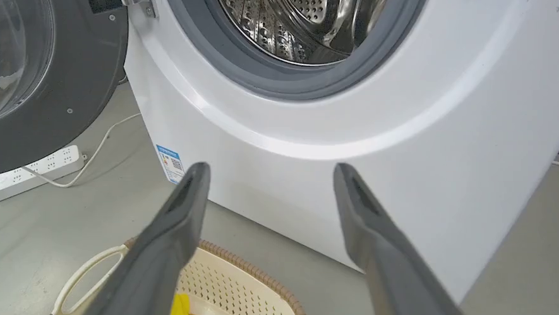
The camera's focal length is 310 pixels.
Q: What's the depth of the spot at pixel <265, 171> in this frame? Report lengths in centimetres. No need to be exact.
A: About 49 cm
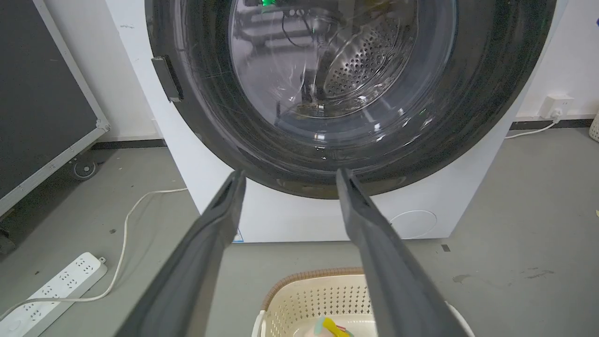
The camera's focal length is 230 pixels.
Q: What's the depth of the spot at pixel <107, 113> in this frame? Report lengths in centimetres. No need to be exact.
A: About 100 cm
